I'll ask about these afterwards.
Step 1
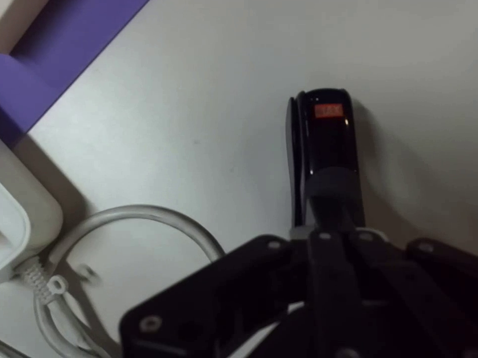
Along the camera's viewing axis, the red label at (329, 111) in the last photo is 0.192 m out.
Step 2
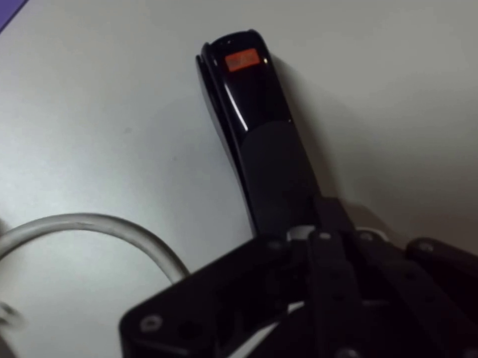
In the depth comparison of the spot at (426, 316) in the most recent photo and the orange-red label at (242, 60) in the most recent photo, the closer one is the spot at (426, 316) in the most recent photo.
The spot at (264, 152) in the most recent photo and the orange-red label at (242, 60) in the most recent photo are 0.049 m apart.
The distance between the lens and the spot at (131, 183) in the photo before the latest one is 0.247 m.
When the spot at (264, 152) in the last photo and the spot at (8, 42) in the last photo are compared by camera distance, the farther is the spot at (8, 42) in the last photo.
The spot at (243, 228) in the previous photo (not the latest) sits 0.245 m from the camera.
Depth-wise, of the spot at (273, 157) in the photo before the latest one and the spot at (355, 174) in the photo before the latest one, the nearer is the spot at (355, 174) in the photo before the latest one.
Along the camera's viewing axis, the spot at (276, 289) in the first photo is 0.122 m out.
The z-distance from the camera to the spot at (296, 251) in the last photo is 0.127 m.
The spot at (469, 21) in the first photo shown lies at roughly 0.231 m from the camera.
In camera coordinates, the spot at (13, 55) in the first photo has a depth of 0.244 m.
